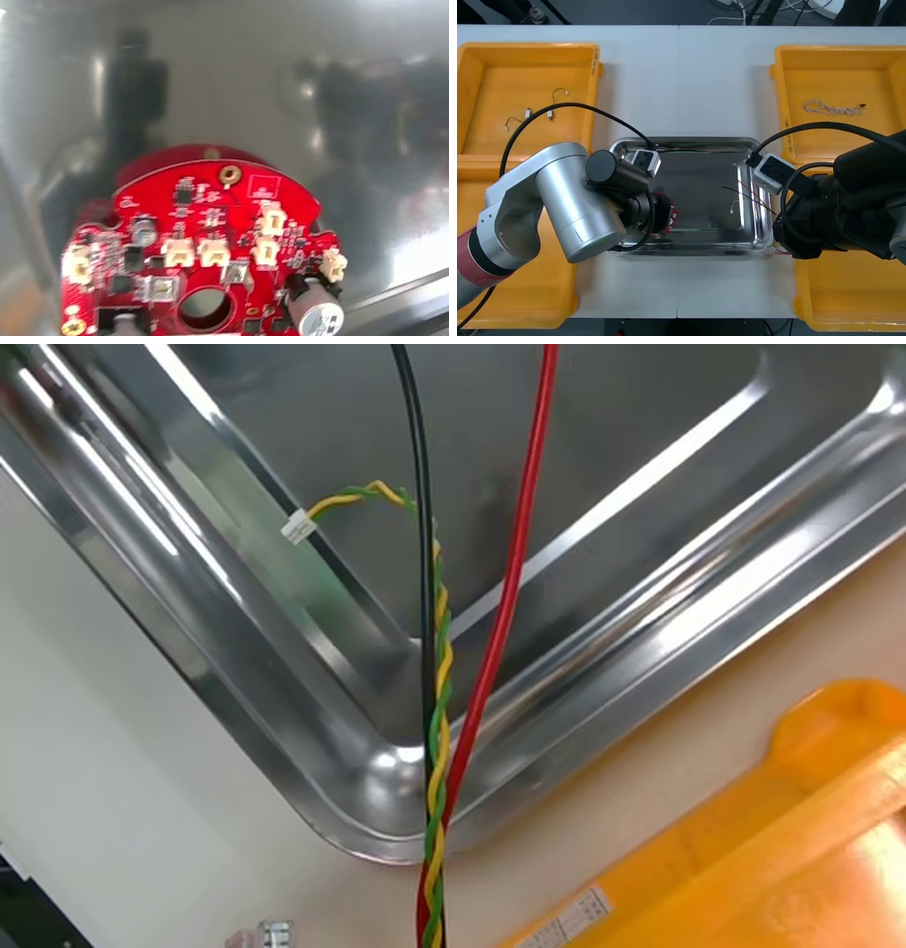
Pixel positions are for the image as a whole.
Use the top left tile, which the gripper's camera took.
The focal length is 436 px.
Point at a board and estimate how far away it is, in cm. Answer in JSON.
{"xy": [198, 274], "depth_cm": 13.9}
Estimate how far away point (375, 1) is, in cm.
14.5
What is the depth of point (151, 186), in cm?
12.4
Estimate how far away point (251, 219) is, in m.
0.136
